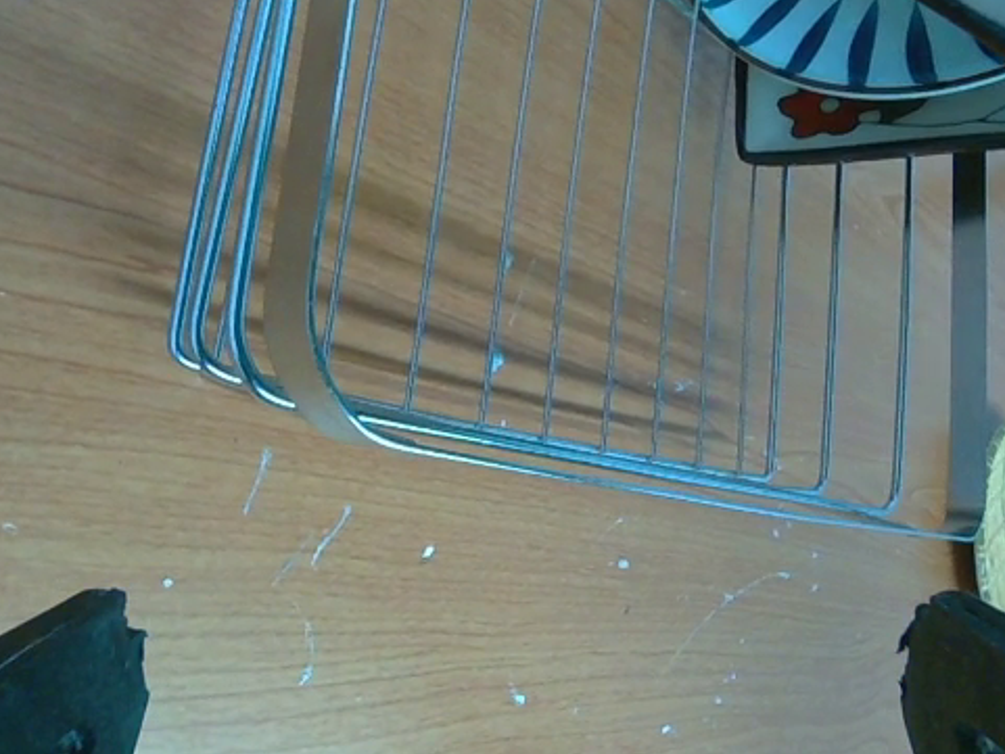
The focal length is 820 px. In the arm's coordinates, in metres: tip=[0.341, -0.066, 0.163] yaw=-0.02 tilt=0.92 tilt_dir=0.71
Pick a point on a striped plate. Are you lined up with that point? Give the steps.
Striped plate: pixel (790, 1)
Spot straight below the gripper: (98, 542)
Gap right in the picture ≈ 0.239 m
Gap up in the picture ≈ 0.211 m
Picture right, in the arm's axes = (cos(yaw), sin(yaw)) = (cos(-0.02), sin(-0.02)) = (1.000, -0.020)
Picture up, in the arm's axes = (-sin(yaw), cos(yaw)) = (0.020, 1.000)
Move = gap right × picture right + gap up × picture up = 0.239 × (1.000, -0.020) + 0.211 × (0.020, 1.000) = (0.243, 0.206) m
Target = tip + move = (0.341, -0.066) + (0.243, 0.206) = (0.584, 0.140) m
Length of the move = √(0.243² + 0.206²) = 0.319 m
Lined up (within 0.02 m)? 0.319 ≥ 0.02, so no
